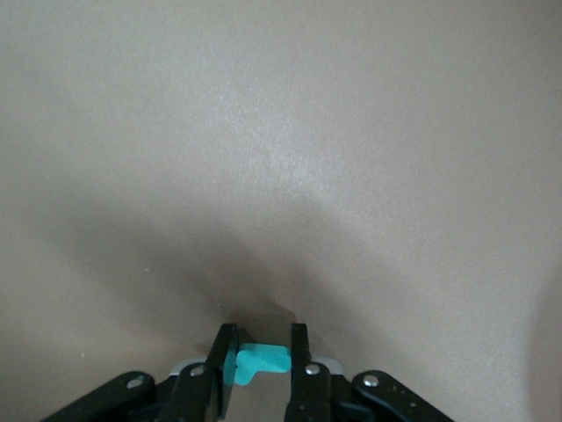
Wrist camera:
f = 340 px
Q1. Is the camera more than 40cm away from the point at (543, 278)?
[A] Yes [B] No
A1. B

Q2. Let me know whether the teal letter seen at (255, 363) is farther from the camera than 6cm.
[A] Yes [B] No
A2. A

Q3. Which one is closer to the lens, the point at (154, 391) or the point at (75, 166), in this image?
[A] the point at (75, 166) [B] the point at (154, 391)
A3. B

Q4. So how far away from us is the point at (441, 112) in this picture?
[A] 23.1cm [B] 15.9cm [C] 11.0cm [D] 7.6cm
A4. B

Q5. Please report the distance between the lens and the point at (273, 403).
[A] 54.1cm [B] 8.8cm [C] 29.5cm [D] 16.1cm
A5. D

